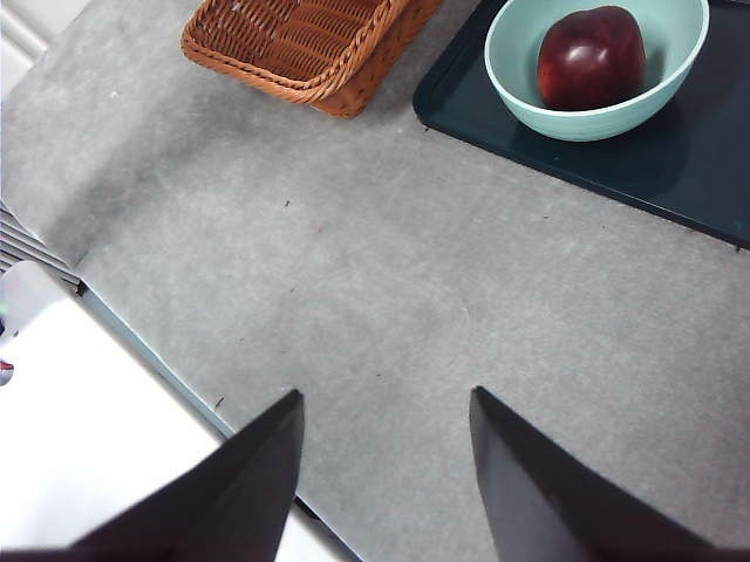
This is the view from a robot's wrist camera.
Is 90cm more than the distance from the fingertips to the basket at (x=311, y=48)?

Yes

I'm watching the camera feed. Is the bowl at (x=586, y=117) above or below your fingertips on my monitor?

Above

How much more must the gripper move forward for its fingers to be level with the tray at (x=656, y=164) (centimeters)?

21.4

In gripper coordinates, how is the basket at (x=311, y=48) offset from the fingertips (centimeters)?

6.5 left, 9.3 up and 40.8 forward

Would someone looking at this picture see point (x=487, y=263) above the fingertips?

Yes

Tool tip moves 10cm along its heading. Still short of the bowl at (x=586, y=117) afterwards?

Yes

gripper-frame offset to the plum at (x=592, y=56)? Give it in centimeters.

11.4 right, 8.1 up and 21.3 forward

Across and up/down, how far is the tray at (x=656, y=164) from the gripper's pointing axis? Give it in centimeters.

16.1 right and 2.2 up

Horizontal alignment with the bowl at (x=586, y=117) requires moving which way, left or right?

right

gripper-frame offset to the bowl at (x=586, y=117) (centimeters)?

10.7 right, 5.0 up and 19.1 forward

